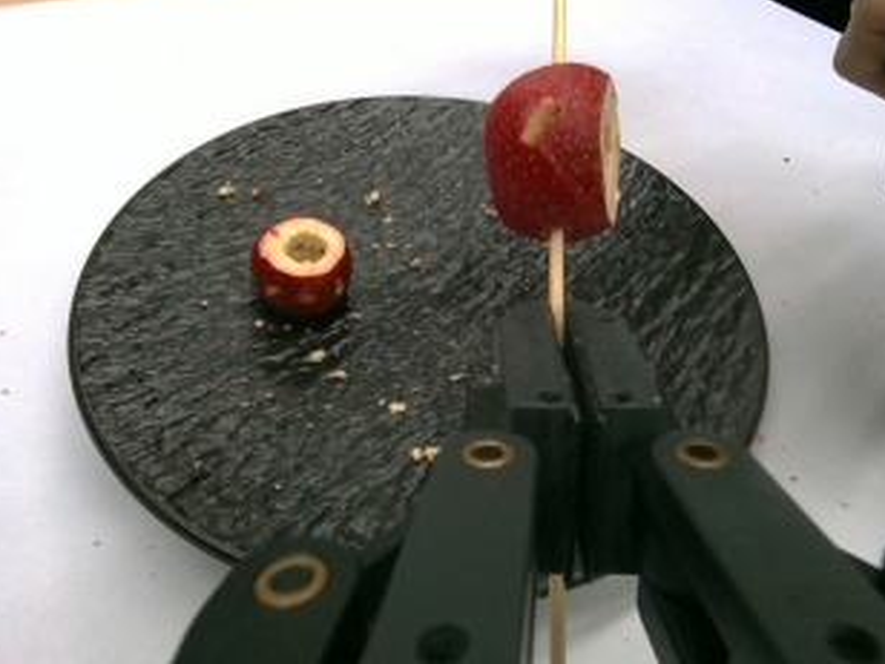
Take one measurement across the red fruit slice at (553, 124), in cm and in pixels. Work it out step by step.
True size ≈ 2.4 cm
Edge pixels: (553, 64), (553, 228)
Size in the image = 228 − 64 = 164 px
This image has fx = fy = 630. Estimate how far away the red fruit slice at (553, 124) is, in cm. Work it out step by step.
Distance = focal length × true size ÷ size in the image = 630 × 2.4 ÷ 164 = 9.2 cm
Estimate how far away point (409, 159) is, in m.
0.25
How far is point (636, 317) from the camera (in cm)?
20.6
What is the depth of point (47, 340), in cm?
18.9
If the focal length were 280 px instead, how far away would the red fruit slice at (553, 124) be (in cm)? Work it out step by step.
Distance = focal length × true size ÷ size in the image = 280 × 2.4 ÷ 164 = 4.1 cm
